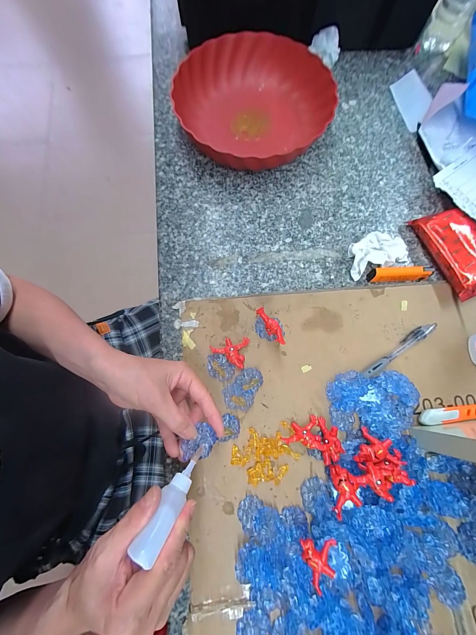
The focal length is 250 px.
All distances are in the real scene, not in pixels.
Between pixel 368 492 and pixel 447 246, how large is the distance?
336 millimetres

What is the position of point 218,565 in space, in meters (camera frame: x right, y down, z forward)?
(-0.021, 0.271, 0.249)

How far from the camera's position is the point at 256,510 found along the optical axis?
261 millimetres

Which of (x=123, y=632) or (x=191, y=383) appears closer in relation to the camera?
(x=123, y=632)

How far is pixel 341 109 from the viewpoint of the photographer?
0.468 m

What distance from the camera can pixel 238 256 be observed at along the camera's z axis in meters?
0.374

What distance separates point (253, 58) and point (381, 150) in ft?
0.869

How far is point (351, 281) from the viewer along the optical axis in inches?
14.35

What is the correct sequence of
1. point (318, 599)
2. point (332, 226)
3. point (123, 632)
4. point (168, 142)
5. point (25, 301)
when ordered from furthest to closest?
point (168, 142)
point (332, 226)
point (25, 301)
point (318, 599)
point (123, 632)

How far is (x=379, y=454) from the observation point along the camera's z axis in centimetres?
26.3

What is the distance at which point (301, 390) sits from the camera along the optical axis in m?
0.309

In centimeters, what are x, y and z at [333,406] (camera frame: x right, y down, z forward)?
(11.7, 11.2, 30.0)

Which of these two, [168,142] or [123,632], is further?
[168,142]

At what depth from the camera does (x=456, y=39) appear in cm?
49.8

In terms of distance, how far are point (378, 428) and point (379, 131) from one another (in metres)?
0.481

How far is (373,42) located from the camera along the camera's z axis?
0.499 meters

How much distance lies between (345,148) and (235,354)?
39.6cm

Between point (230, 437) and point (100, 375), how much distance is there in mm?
162

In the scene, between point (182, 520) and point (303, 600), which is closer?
point (182, 520)

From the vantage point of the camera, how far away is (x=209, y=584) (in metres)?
0.242

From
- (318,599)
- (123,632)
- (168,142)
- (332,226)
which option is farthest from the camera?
(168,142)

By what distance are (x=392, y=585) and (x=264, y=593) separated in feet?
0.425

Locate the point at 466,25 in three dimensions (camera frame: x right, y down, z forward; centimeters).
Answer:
(39.3, -49.8, 48.0)
